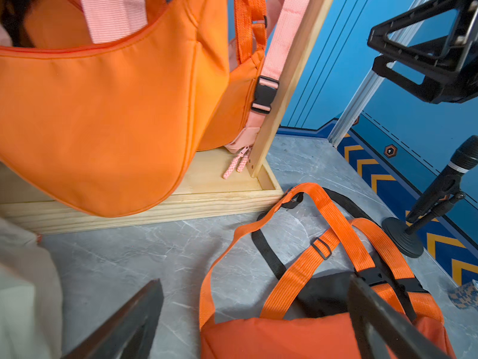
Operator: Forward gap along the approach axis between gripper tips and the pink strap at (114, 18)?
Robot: 191 mm ahead.
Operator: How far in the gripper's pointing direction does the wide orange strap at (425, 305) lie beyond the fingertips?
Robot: Approximately 155 mm.
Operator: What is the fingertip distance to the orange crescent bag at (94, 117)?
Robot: The orange crescent bag at (94, 117) is 217 mm away.
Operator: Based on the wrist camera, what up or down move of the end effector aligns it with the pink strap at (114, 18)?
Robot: Nudge it 131 mm up.
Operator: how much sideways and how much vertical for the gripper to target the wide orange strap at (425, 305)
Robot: 296 mm right and 261 mm down in the gripper's own frame.
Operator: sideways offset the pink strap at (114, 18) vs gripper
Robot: Around 147 mm left.
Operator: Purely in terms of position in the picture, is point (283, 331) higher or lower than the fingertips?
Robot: In the picture, point (283, 331) appears lower than the fingertips.
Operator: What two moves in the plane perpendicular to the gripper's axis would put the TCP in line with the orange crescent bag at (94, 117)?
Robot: The alignment correction needed for the orange crescent bag at (94, 117) in gripper coordinates is 160 mm left and 47 mm up.
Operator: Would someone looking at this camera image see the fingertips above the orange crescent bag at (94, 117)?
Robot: No.
